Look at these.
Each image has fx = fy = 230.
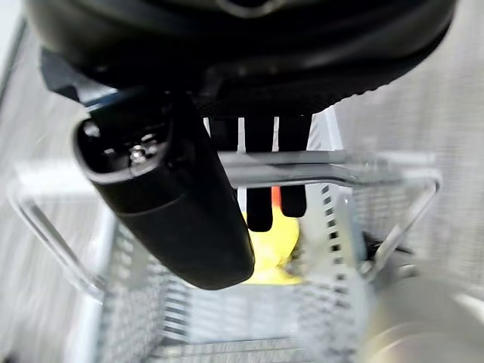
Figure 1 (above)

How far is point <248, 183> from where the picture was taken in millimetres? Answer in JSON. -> {"answer_mm": 107}
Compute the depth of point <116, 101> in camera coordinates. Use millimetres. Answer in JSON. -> {"answer_mm": 49}
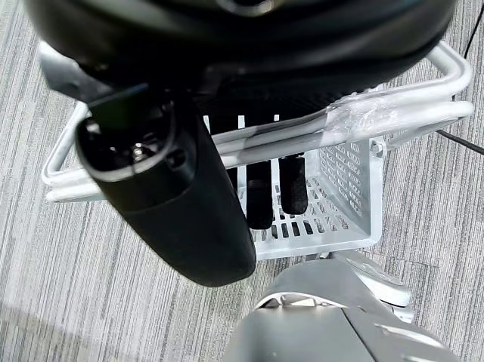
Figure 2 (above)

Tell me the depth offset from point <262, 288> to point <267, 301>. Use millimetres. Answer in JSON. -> {"answer_mm": -457}
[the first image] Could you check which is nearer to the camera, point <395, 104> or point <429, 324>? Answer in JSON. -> {"answer": "point <429, 324>"}
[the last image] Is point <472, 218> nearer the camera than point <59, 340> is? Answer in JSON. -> {"answer": true}
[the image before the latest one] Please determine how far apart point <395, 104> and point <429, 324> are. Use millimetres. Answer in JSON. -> {"answer_mm": 531}
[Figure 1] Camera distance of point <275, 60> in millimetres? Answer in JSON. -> {"answer_mm": 46}
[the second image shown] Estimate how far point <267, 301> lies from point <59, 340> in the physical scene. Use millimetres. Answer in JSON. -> {"answer_mm": 937}
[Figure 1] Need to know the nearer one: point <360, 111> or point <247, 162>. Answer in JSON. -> {"answer": "point <247, 162>"}
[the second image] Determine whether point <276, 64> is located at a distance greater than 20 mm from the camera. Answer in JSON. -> {"answer": true}
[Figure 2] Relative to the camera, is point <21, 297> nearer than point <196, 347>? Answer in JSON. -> {"answer": false}
